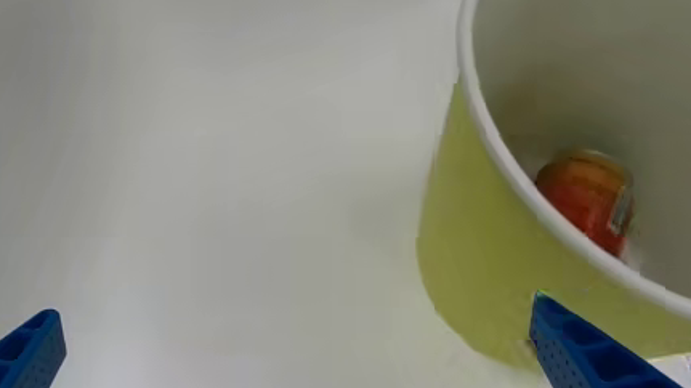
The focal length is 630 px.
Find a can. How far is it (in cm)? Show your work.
Position in the image: (587, 202)
Edge pixels: (558, 157), (627, 226)
Size in pixels = √((627 - 558)² + (226 - 157)²) = 98 px
Actual size ≈ 6.2 cm
Distance from the camera = focal length × actual size / size in pixels = 630 × 6.2 / 98 = 39.9 cm
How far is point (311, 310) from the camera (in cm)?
43.5
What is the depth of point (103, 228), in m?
0.45
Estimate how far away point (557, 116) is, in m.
0.44
